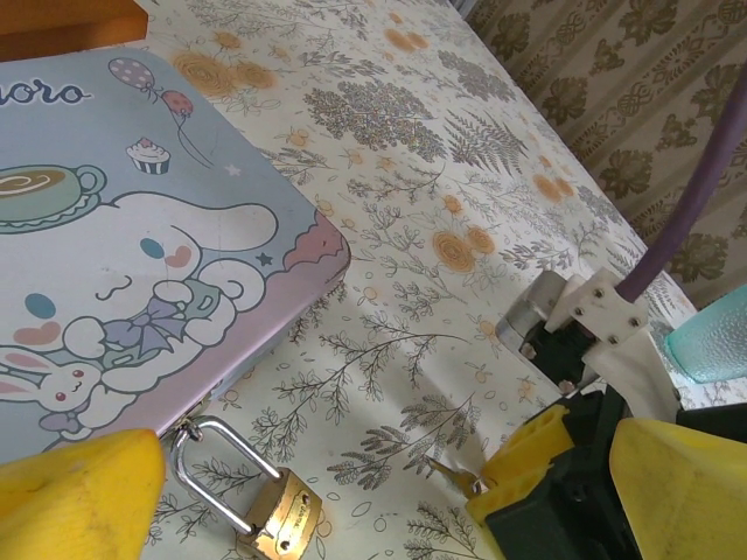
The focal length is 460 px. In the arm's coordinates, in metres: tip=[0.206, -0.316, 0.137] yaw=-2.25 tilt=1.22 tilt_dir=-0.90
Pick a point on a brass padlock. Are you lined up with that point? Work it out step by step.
Brass padlock: pixel (278, 515)
Spot straight below the gripper: (241, 535)
Offset right in the image ≈ 0.012 m
Offset up in the image ≈ 0.008 m
Image right, in the arm's axes = (cos(yaw), sin(yaw)) = (cos(-2.25), sin(-2.25)) = (-0.628, -0.778)
Image up, in the arm's axes = (-sin(yaw), cos(yaw)) = (0.778, -0.628)
Move = offset right · image right + offset up · image up = 0.012 · (-0.628, -0.778) + 0.008 · (0.778, -0.628) = (-0.001, -0.014) m
Target = tip + move = (0.206, -0.316) + (-0.001, -0.014) = (0.205, -0.330) m
Distance to move = √((-0.001)² + (-0.014)²) = 0.014 m
Lined up (within 0.02 m)? 0.014 < 0.02, so yes
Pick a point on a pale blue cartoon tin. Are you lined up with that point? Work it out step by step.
Pale blue cartoon tin: pixel (128, 268)
Spot straight below the gripper: (241, 535)
Offset right in the image ≈ -0.062 m
Offset up in the image ≈ 0.056 m
Image right, in the arm's axes = (cos(yaw), sin(yaw)) = (cos(-2.25), sin(-2.25)) = (-0.628, -0.778)
Image up, in the arm's axes = (-sin(yaw), cos(yaw)) = (0.778, -0.628)
Move = offset right · image right + offset up · image up = -0.062 · (-0.628, -0.778) + 0.056 · (0.778, -0.628) = (0.083, 0.013) m
Target = tip + move = (0.206, -0.316) + (0.083, 0.013) = (0.289, -0.303) m
Distance to move = √(0.083² + 0.013²) = 0.084 m
Lined up (within 0.02 m)? 0.084 ≥ 0.02, so no
